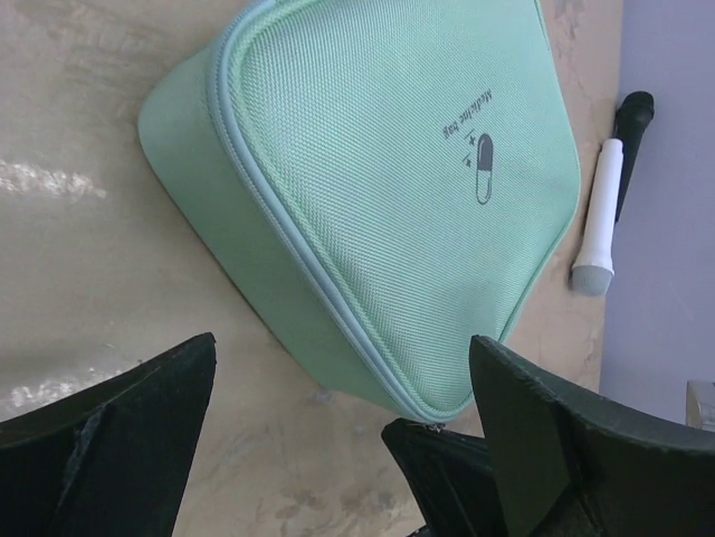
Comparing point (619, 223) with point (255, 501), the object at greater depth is point (619, 223).
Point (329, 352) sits 232 mm from the camera.
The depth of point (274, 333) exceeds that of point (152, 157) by 60 mm.
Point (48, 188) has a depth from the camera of 187 mm.
